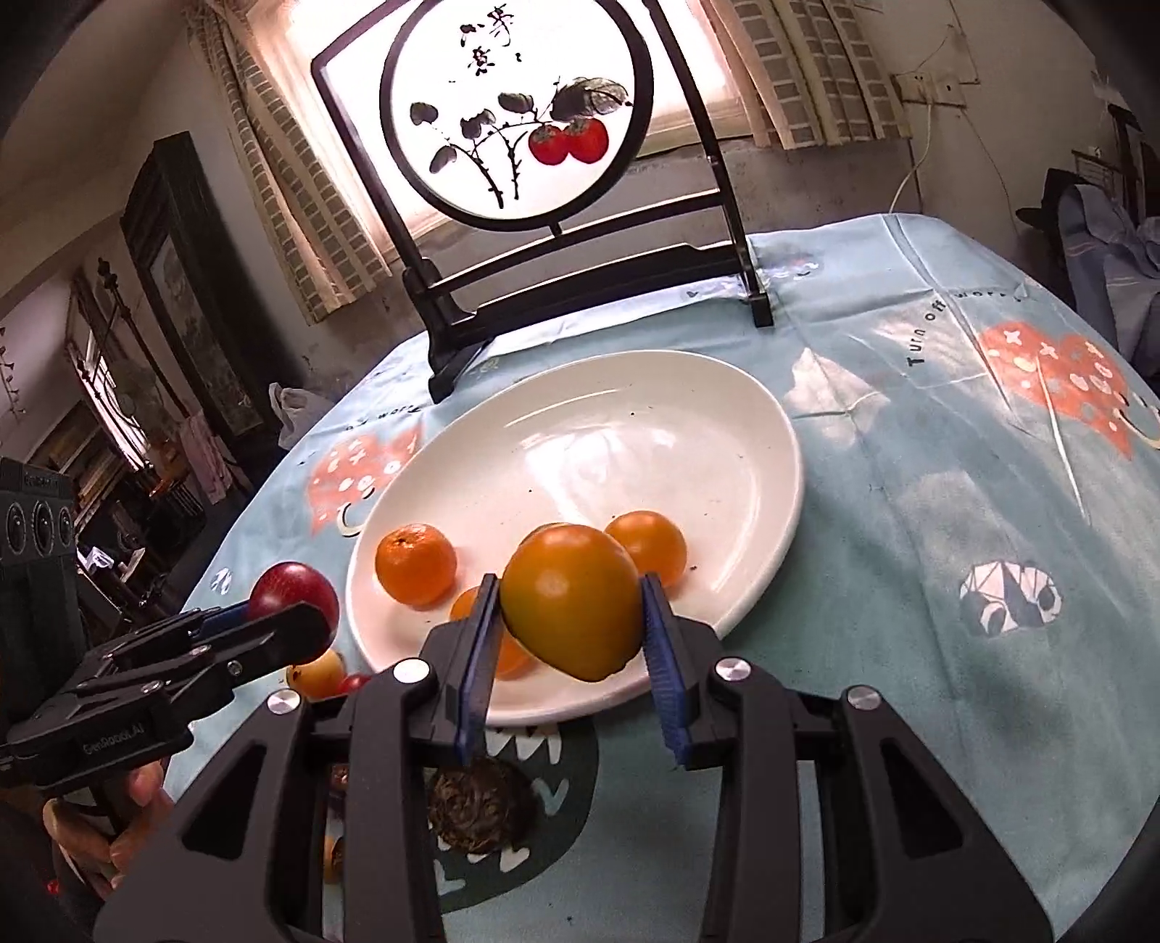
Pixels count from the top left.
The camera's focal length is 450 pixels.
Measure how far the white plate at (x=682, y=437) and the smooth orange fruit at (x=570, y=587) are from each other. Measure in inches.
7.0 inches
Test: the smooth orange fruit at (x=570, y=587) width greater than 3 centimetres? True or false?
true
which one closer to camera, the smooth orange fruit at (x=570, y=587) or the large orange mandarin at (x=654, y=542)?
the smooth orange fruit
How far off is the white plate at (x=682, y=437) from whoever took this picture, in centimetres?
26.0 centimetres
